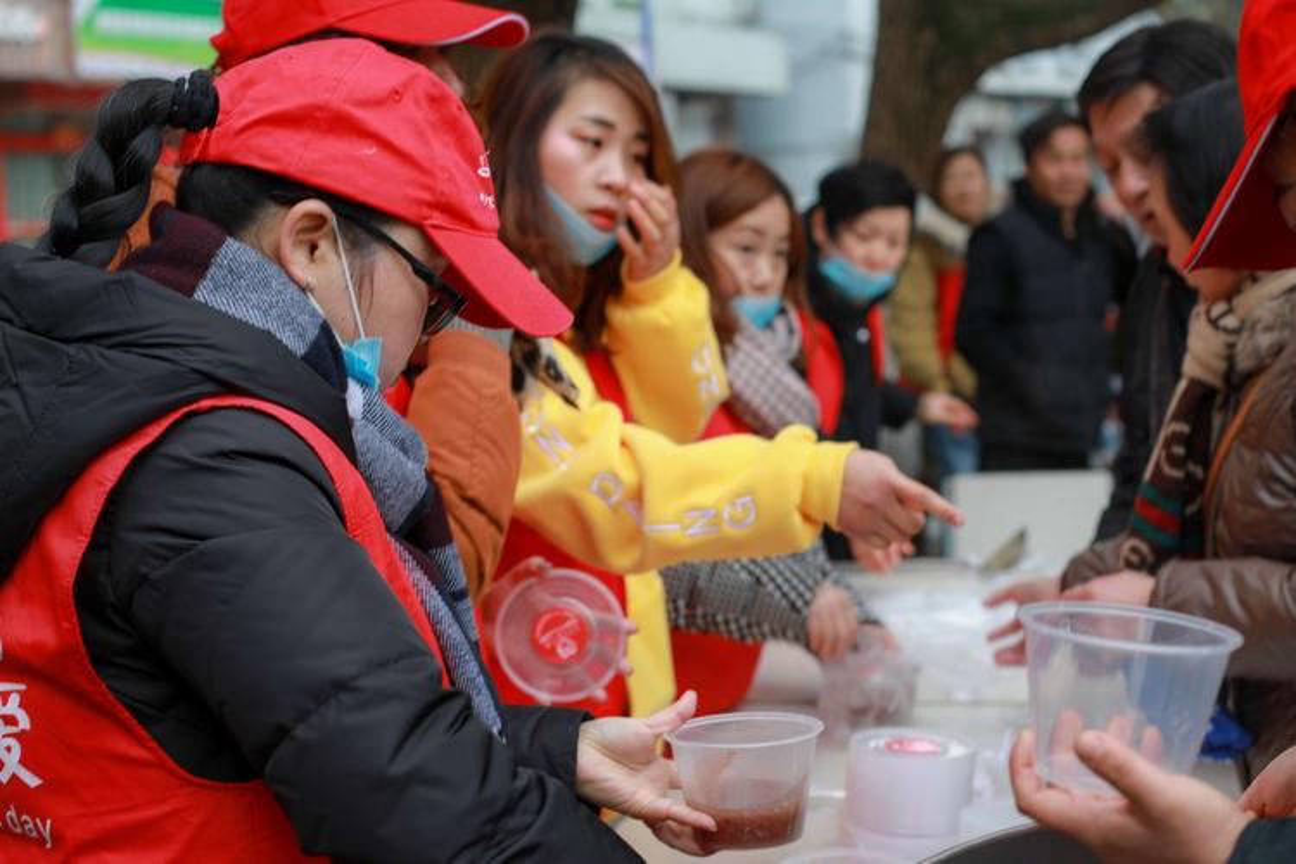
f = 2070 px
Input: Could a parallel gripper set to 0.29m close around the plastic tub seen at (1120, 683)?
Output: yes
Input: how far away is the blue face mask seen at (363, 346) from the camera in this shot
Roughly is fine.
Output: about 1.4m
